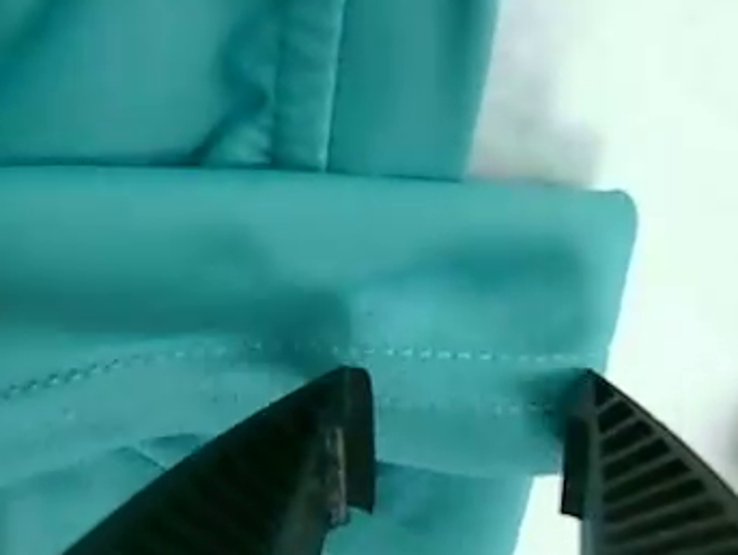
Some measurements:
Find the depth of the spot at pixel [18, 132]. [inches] About 4.9 inches
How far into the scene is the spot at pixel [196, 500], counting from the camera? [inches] About 4.1 inches
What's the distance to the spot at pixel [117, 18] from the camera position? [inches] About 4.6 inches
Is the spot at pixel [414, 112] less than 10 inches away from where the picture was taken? Yes
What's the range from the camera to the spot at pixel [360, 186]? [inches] About 4.8 inches
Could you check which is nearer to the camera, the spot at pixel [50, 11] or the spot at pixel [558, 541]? The spot at pixel [50, 11]
